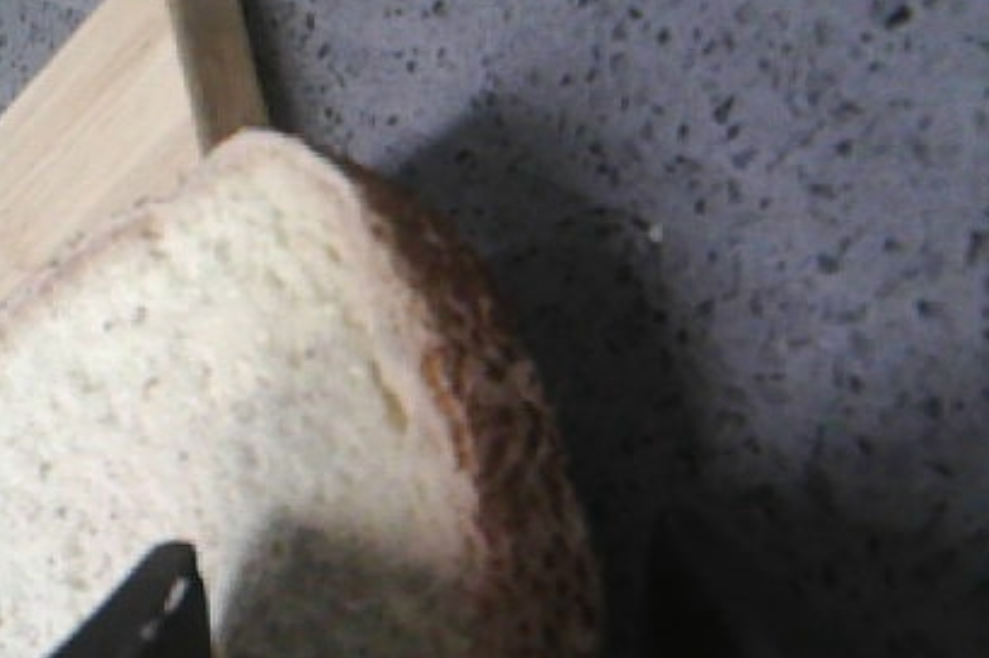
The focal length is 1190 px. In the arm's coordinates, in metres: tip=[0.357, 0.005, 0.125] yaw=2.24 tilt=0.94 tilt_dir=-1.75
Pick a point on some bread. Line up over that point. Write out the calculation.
Bread: pixel (272, 373)
Spot straight below the gripper: (444, 618)
Error right in the image ≈ -0.019 m
Error up in the image ≈ 0.026 m
Image right, in the arm's axes = (cos(yaw), sin(yaw)) = (cos(2.24), sin(2.24)) = (-0.620, 0.784)
Image up, in the arm's axes = (-sin(yaw), cos(yaw)) = (-0.784, -0.620)
Move = error right × image right + error up × image up = -0.019 × (-0.620, 0.784) + 0.026 × (-0.784, -0.620) = (-0.009, -0.031) m
New position = tip + move = (0.357, 0.005) + (-0.009, -0.031) = (0.348, -0.026) m
Distance to move = √((-0.009)² + (-0.031)²) = 0.032 m
Lined up before moving (within 0.02 m)? 0.032 ≥ 0.02, so no
